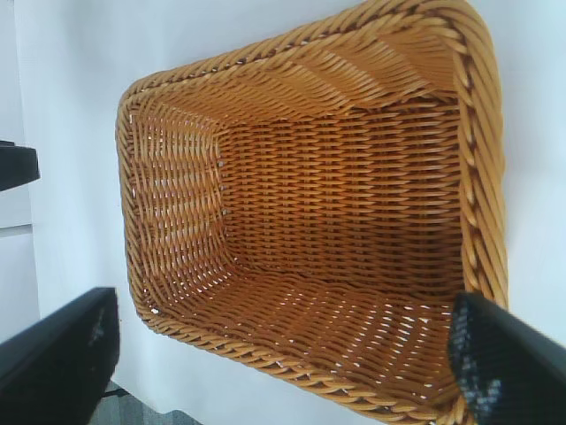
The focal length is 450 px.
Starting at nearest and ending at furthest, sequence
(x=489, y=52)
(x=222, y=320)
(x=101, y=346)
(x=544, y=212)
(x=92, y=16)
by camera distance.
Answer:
(x=101, y=346), (x=489, y=52), (x=544, y=212), (x=222, y=320), (x=92, y=16)

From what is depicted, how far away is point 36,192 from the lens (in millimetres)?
693

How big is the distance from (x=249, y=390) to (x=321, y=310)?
0.158m

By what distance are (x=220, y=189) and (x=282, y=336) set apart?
0.155m

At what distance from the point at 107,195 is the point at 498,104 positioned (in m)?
0.481

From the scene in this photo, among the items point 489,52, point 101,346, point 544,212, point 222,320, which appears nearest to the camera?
point 101,346

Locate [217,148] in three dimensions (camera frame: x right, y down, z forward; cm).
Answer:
(-6.2, -4.9, 38.6)

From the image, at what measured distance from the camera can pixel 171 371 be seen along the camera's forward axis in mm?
494

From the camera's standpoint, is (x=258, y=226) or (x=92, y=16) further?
(x=92, y=16)

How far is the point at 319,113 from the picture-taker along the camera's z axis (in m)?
0.308

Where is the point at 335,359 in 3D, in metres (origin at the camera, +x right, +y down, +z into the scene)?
(0.026, 0.086, 0.249)

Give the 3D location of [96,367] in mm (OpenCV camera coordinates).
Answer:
(-45, 38, 106)

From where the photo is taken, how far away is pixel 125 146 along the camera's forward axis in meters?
0.346

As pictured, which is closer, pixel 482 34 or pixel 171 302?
pixel 482 34

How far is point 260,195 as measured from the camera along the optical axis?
36.1cm

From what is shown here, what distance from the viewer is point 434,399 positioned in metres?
0.203

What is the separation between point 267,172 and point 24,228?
22.23 inches

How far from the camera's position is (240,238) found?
15.07 inches

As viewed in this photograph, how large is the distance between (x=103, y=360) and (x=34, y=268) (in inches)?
29.34

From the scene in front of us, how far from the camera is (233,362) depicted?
42.1cm

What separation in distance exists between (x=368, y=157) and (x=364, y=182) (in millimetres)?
17

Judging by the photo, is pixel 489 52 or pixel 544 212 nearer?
pixel 489 52

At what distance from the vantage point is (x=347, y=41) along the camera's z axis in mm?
207
